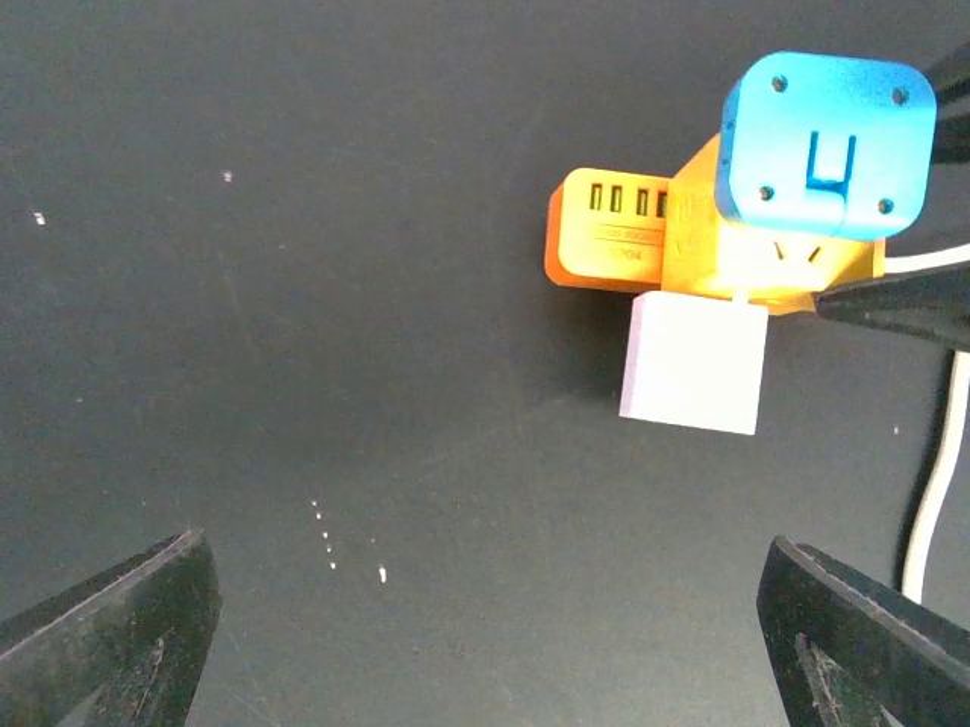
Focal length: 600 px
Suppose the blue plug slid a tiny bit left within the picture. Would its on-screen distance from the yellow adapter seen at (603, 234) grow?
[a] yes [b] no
b
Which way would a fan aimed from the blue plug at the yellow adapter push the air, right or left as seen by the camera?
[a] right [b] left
b
